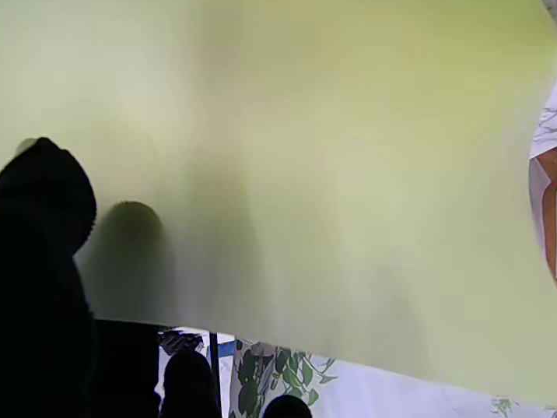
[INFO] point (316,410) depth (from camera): 70.1 cm
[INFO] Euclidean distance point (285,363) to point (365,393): 16.2 cm
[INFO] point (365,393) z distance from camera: 65.3 cm
